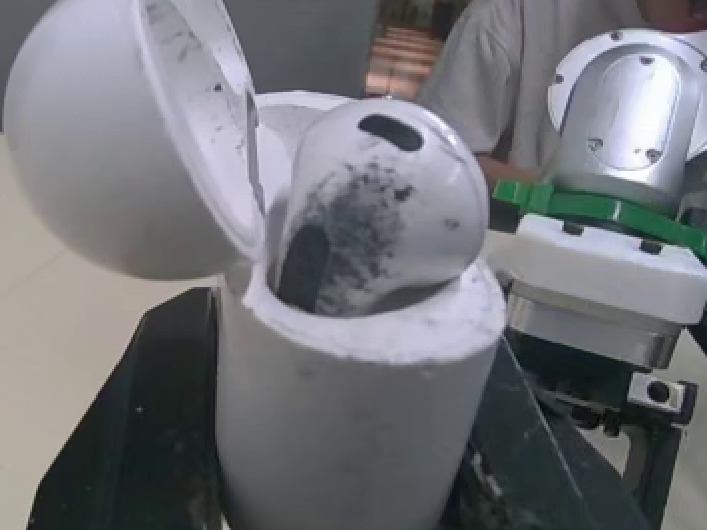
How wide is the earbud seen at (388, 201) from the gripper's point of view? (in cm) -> 1.5 cm.
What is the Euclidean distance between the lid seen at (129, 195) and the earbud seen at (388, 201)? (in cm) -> 1.9 cm.
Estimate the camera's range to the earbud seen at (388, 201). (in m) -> 0.058 m.
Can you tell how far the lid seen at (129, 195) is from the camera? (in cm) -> 5.9 cm.
